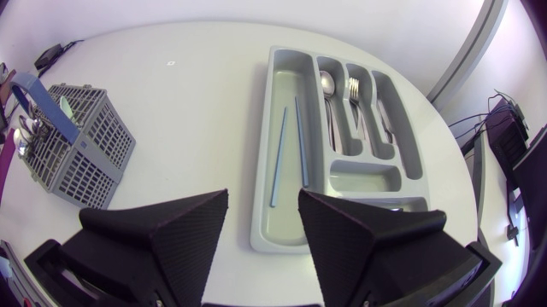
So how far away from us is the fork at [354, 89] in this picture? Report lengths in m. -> 0.371 m
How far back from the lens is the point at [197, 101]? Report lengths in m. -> 0.333 m
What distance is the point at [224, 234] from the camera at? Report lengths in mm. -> 221 mm
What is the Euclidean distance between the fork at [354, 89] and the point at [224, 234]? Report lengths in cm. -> 36.4 cm
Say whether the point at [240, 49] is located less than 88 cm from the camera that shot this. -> Yes
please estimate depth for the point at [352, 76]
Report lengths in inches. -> 14.8 in
